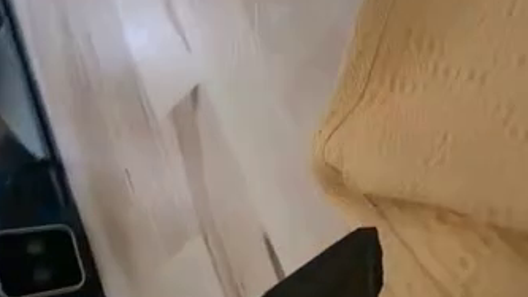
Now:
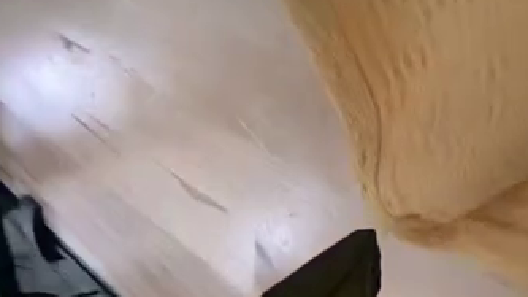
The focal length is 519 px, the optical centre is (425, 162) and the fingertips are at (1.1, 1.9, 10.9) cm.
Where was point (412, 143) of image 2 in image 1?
[370, 135]
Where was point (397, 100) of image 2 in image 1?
[379, 98]
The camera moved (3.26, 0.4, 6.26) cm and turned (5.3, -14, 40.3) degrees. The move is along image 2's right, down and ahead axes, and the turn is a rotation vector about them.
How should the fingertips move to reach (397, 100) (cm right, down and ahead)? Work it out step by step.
In image 1: (379, 98)
Lens distortion: small
Corrected for the turn = (379, 98) rotated by (-5.3, 14, -40.3) degrees = (482, 144)
Shift in x = 482 - 397 = 85 px
Pixels from centre = 482 - 425 = 57 px
Depth = (focal length · move right - pixels from centre · move ahead) / shift = (519 · 3.26 - 57 · 6.26) / 85 = (1691.94 - 356.82) / 85 = 1335.12 / 85 = 15.7 cm
Right of the camera = (x - centre x) · depth / focal length = (397 - 425) · 15.7 / 519 = -0.8 cm
Down from the camera = (y - centre y) · depth / focal length = (100 - 162) · 15.7 / 519 = -1.9 cm
Offset = (right, down, depth) - fingertips = (-0.8, -1.9, 15.7) - (1.1, 1.9, 10.9) = (-1.9, -3.8, 4.8) cm
Between the fingers? no
